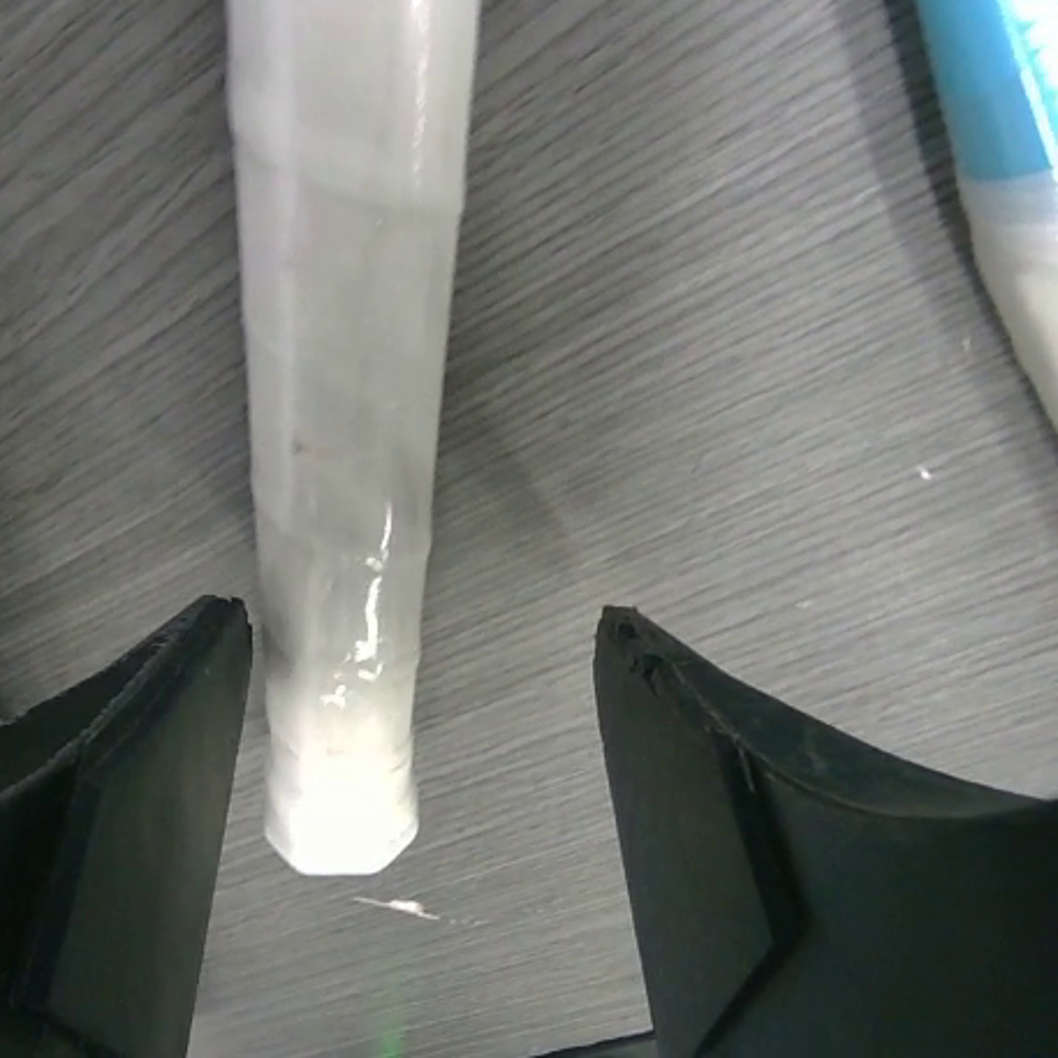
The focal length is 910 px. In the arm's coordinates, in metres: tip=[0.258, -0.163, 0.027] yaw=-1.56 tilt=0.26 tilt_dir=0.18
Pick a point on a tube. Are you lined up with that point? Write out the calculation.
Tube: pixel (353, 38)
Going straight down, the gripper lands at: (419, 618)
Error right in the picture ≈ -0.006 m
Error up in the picture ≈ 0.087 m
Picture right, in the arm's axes = (cos(yaw), sin(yaw)) = (cos(-1.56), sin(-1.56)) = (0.011, -1.000)
Picture up, in the arm's axes = (-sin(yaw), cos(yaw)) = (1.000, 0.011)
Move = error right × picture right + error up × picture up = -0.006 × (0.011, -1.000) + 0.087 × (1.000, 0.011) = (0.087, 0.007) m
New position = tip + move = (0.258, -0.163) + (0.087, 0.007) = (0.345, -0.156) m
Length of the move = √(0.087² + 0.007²) = 0.087 m
Lined up (within 0.02 m)? 0.087 ≥ 0.02, so no
